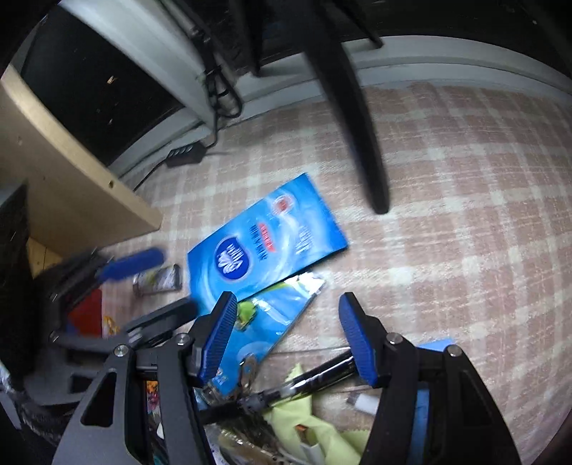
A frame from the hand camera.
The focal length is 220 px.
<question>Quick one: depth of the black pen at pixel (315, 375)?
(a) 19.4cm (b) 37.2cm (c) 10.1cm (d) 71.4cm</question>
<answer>(c) 10.1cm</answer>
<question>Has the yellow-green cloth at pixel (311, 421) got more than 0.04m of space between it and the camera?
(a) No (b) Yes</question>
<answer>(b) Yes</answer>
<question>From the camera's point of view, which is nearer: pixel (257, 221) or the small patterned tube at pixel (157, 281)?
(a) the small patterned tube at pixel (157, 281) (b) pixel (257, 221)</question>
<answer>(b) pixel (257, 221)</answer>
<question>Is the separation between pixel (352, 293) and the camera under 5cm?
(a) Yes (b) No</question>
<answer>(b) No</answer>
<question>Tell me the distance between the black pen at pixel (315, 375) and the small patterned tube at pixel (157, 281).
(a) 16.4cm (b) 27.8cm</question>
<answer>(a) 16.4cm</answer>
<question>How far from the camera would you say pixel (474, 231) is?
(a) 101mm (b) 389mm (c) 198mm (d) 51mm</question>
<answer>(a) 101mm</answer>
